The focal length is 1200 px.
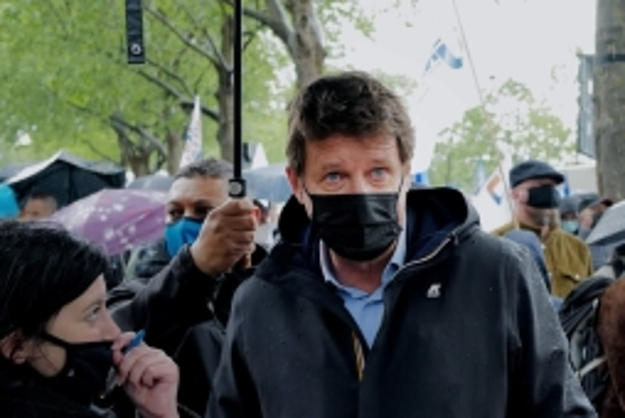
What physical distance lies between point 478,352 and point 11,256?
3.14 feet

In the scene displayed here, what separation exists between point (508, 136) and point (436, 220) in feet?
222

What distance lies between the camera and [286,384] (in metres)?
2.54

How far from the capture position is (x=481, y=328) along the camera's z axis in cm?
254

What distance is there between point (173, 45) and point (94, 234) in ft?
91.0

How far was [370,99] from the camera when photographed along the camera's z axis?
107 inches

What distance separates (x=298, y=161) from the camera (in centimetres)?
276

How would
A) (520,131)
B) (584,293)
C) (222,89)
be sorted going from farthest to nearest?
(520,131) > (222,89) > (584,293)

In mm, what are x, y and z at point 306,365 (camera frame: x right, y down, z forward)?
(-12, 328, 2528)

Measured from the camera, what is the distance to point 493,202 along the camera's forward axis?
387 inches

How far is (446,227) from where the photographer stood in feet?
8.84

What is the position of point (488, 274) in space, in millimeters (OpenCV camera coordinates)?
(382, 141, 2595)

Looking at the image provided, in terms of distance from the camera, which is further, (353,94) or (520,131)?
(520,131)

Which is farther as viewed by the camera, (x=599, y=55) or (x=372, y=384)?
(x=599, y=55)

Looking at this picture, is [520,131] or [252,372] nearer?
[252,372]

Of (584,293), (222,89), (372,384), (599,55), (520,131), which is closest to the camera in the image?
(372,384)

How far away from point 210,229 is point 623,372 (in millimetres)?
1874

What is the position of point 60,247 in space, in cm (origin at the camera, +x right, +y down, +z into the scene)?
(-49, 8, 243)

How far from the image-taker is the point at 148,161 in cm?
5404

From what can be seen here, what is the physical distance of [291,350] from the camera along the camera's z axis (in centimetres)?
256

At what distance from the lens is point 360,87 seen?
274 cm

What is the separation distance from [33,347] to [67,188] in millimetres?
10897

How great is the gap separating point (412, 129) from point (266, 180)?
39.6ft
